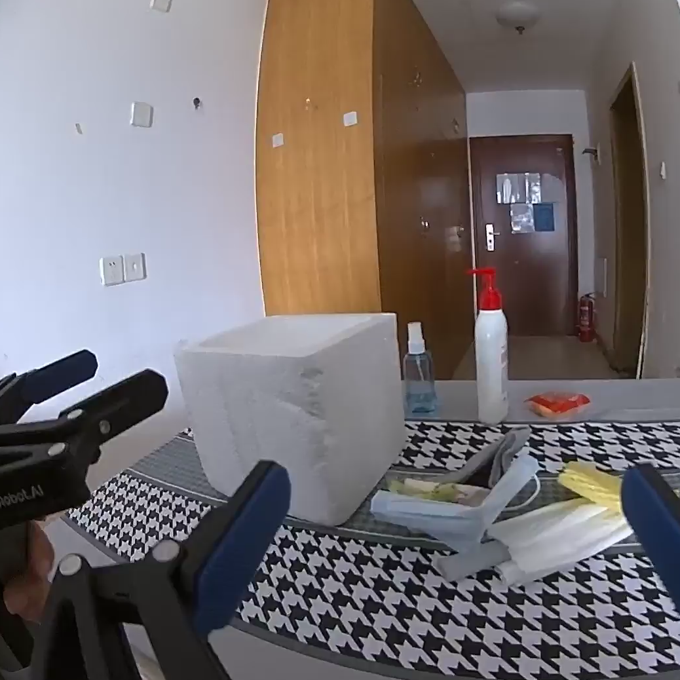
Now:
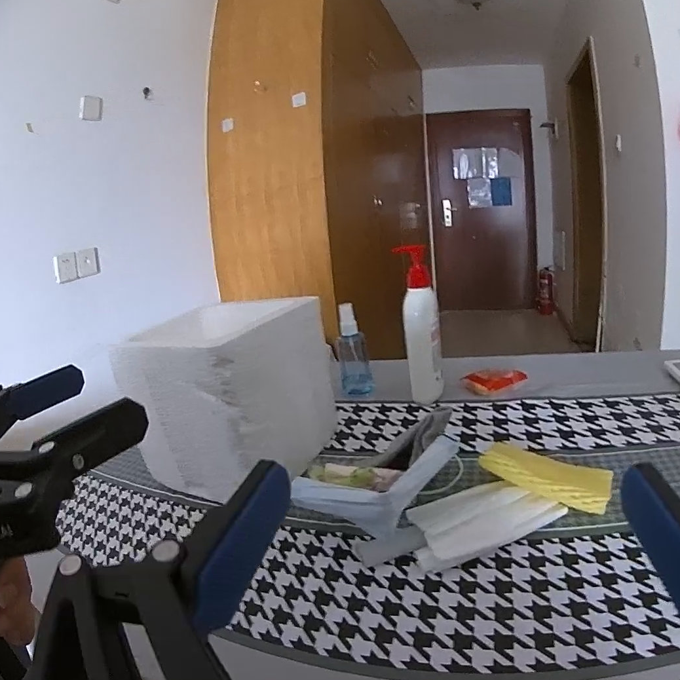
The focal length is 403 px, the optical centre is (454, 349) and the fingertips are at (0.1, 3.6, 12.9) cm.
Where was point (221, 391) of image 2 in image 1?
[308, 402]
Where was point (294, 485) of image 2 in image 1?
[377, 499]
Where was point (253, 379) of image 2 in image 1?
[337, 392]
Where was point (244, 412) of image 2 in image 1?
[329, 425]
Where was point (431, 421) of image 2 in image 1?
[512, 440]
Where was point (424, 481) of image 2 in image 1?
[509, 497]
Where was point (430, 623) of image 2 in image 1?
[517, 635]
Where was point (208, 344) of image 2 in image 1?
[297, 353]
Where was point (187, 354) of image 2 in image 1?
[271, 362]
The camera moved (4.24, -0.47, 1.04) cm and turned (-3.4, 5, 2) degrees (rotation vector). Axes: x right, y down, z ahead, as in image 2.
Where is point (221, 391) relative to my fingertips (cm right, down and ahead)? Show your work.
In image 1: (308, 402)
Lens distortion: too large to triangulate
Depth ≈ 27.1 cm
Right of the camera ≈ -17.9 cm
Down from the camera ≈ 3.3 cm
Offset = (right, down, depth) - fingertips = (-17.9, 3.3, 27.1) - (0.1, 3.6, 12.9) = (-18.0, -0.3, 14.2) cm
If I closed now, would that point be between the fingertips? no
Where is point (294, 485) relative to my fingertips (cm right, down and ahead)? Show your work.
In image 1: (377, 499)
Lens distortion: too large to triangulate
Depth ≈ 28.1 cm
Right of the camera ≈ -12.4 cm
Down from the camera ≈ 10.6 cm
Offset = (right, down, depth) - fingertips = (-12.4, 10.6, 28.1) - (0.1, 3.6, 12.9) = (-12.5, 7.0, 15.2) cm
If I closed now, would that point be between the fingertips? no
